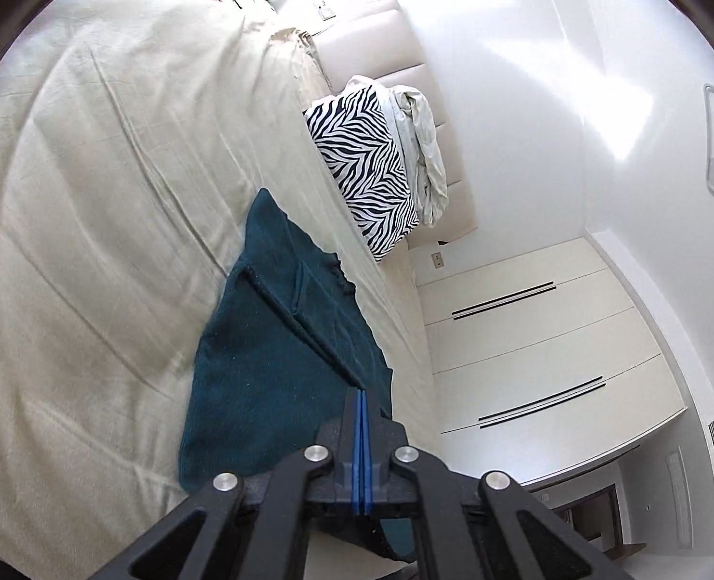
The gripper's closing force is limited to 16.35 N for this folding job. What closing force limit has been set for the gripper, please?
The gripper's closing force limit is 16.35 N.

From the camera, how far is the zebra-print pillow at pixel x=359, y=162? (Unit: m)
0.911 metres.

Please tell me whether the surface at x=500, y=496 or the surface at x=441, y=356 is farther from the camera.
The surface at x=441, y=356.

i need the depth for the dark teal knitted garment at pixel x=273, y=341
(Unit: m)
0.335 metres.

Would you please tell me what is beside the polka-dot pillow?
The pillow actually has a zebra-stripe pattern rather than polka dots, and there is pale crumpled fabric beside it.

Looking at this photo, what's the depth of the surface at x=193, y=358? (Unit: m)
0.218 metres.

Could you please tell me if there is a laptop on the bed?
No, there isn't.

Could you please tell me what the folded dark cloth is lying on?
The folded dark cloth is lying on the bed.

